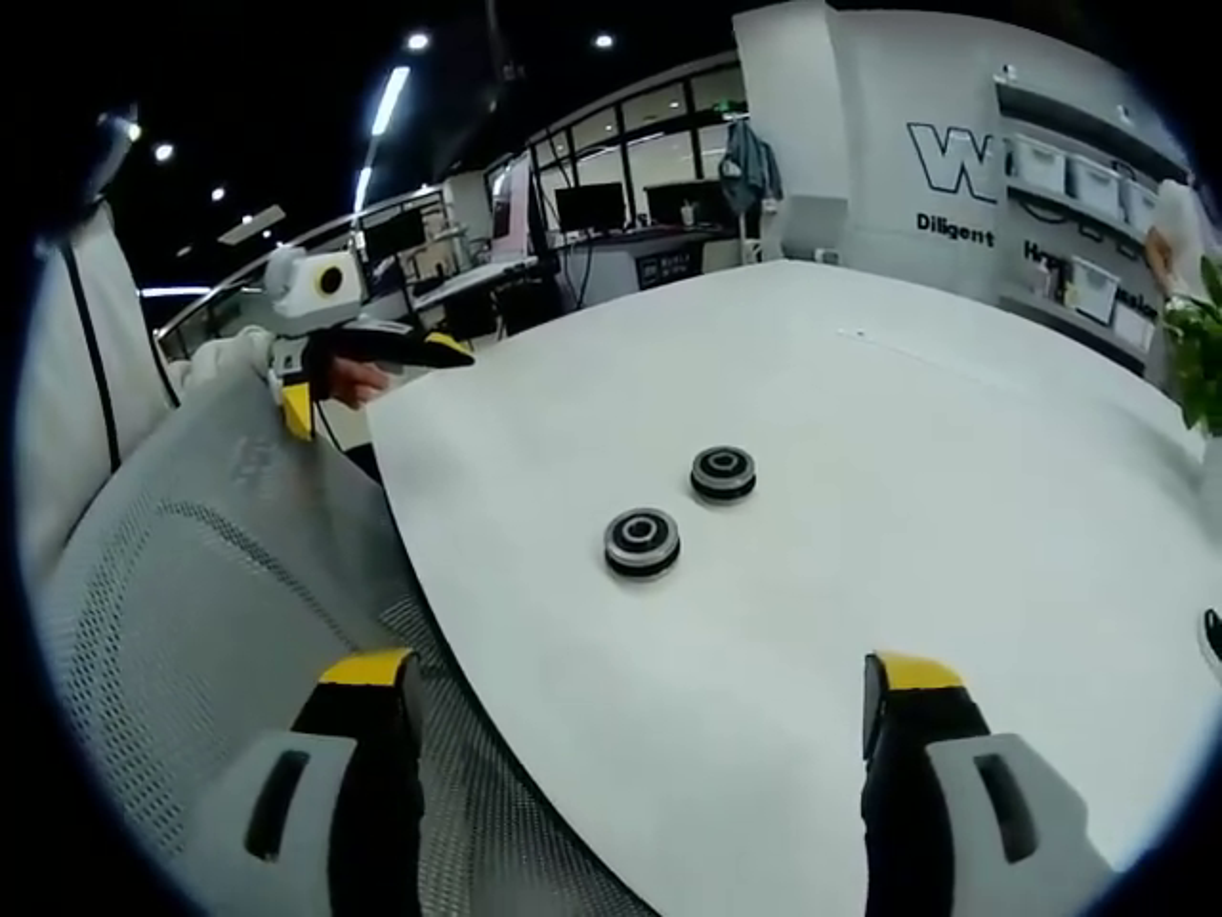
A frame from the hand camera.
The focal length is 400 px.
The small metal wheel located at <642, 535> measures 40 mm across.
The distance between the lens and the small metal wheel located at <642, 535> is 222 mm.
